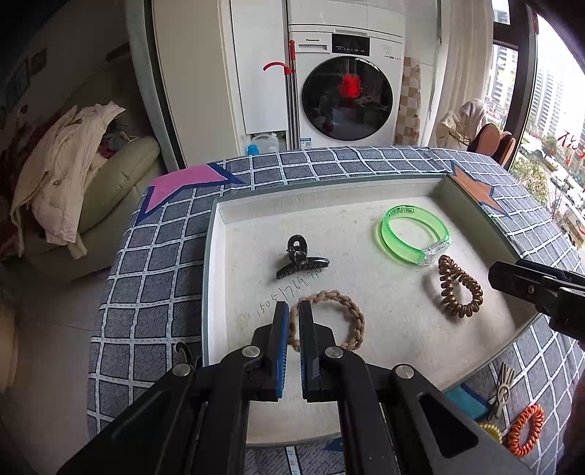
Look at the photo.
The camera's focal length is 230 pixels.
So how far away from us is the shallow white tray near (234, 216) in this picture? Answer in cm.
23.2cm

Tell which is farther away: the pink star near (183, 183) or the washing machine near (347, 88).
The washing machine

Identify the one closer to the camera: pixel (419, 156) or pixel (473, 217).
Pixel (473, 217)

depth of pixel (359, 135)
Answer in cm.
112.8cm

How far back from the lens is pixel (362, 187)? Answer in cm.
23.8cm

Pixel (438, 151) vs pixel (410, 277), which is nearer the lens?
Pixel (410, 277)

